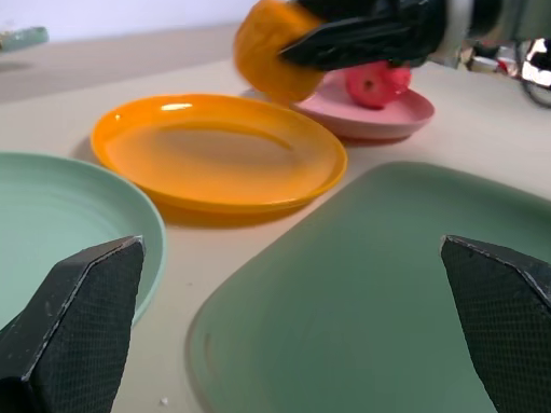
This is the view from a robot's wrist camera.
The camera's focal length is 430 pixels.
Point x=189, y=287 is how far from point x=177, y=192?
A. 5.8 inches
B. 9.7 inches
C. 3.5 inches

C. 3.5 inches

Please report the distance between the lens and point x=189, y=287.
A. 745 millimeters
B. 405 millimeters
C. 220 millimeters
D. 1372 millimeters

C. 220 millimeters

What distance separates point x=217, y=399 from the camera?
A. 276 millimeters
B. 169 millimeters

B. 169 millimeters

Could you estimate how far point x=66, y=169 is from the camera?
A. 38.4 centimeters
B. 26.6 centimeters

B. 26.6 centimeters

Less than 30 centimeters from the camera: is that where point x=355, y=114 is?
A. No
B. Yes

A. No

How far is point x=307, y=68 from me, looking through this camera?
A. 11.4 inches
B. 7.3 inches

A. 11.4 inches

